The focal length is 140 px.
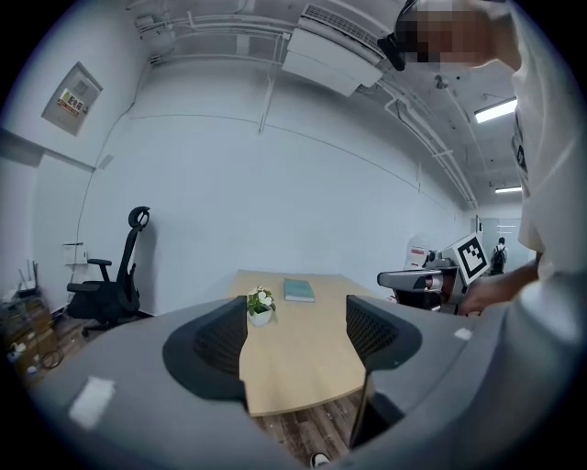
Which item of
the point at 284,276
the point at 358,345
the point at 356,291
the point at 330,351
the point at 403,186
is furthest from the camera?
the point at 403,186

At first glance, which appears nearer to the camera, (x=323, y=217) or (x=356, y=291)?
(x=356, y=291)

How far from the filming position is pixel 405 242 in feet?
5.772

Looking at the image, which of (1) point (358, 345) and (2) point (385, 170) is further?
(2) point (385, 170)

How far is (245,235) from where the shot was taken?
1.132 metres

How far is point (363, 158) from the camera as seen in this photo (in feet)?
4.814

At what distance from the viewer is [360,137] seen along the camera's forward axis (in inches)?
57.32

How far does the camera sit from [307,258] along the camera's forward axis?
129.7 centimetres

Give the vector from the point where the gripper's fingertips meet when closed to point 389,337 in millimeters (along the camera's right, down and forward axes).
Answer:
(35, -6, -64)

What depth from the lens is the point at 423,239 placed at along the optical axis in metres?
1.582

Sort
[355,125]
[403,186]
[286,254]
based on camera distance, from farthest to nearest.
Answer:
[403,186] → [355,125] → [286,254]

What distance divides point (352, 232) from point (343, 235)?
0.128m

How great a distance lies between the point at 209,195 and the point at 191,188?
0.595 feet

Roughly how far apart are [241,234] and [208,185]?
505 mm

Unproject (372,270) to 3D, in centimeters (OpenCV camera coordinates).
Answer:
(97.5, 47.4, 156.2)

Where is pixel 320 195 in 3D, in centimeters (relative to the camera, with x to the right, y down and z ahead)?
(25.4, -36.6, 131.4)

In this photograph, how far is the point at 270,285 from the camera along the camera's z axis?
880 millimetres

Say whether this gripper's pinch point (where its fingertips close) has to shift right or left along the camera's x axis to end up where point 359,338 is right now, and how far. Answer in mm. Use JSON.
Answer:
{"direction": "right", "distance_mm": 32}

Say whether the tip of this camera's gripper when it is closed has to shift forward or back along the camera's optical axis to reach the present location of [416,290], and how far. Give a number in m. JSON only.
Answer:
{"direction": "forward", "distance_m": 0.060}

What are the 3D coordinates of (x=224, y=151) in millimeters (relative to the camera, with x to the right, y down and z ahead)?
(-619, -710, 1042)

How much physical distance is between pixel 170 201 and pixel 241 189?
0.643 metres

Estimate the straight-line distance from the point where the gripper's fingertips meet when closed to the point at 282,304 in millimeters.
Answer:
632

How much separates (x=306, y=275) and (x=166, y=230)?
1.289 m

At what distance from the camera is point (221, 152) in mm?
1036

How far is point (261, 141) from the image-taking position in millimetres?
1131

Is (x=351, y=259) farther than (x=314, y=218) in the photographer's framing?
Yes

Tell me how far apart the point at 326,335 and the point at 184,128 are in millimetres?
1846
